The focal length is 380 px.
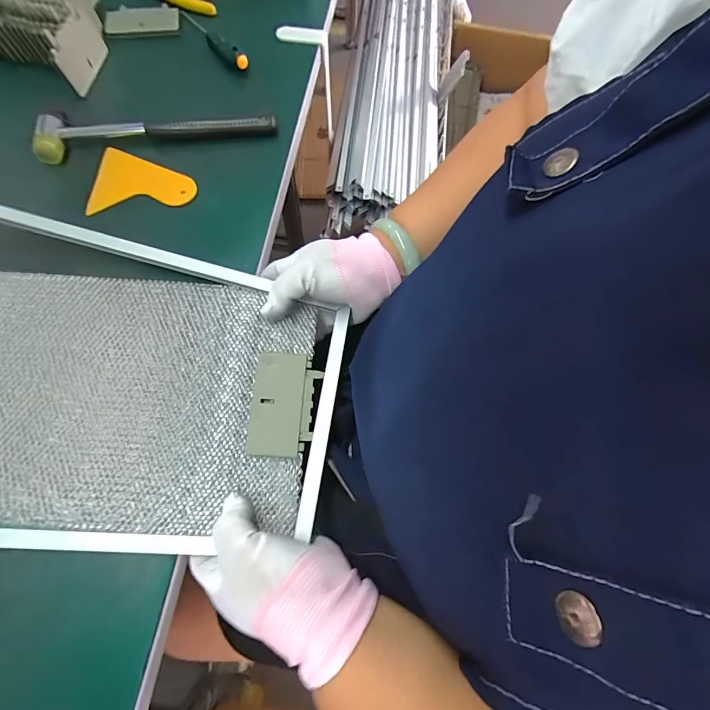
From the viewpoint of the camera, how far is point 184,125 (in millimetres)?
388

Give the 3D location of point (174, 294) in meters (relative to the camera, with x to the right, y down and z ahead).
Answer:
(-0.160, -0.053, 0.333)

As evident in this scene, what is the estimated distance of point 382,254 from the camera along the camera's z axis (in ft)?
1.015

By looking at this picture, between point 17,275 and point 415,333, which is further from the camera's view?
point 17,275

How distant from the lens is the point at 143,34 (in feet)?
1.523

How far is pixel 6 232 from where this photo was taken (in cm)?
33.7

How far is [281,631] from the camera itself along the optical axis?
0.214 meters

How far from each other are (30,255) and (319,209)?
1019 millimetres

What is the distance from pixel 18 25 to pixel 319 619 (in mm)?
632

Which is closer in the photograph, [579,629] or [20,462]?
[579,629]

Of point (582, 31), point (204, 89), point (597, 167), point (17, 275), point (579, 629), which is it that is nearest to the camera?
point (579, 629)

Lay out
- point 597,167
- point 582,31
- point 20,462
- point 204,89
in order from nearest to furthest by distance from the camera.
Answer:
point 597,167 → point 582,31 → point 20,462 → point 204,89

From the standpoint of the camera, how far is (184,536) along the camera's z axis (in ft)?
0.862

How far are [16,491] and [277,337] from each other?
0.215m

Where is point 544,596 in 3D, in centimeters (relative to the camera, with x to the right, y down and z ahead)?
(6.4, 8.1, 12.6)

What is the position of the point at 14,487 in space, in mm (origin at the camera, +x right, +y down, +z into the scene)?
(-243, 94, 269)

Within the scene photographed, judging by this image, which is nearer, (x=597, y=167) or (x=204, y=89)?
(x=597, y=167)

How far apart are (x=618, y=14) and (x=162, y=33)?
1.674ft

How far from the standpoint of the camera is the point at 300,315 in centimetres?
33.4

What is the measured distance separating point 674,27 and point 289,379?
0.945 ft

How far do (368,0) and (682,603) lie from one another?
943mm

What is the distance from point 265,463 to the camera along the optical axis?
0.956 ft

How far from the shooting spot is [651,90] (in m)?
0.143
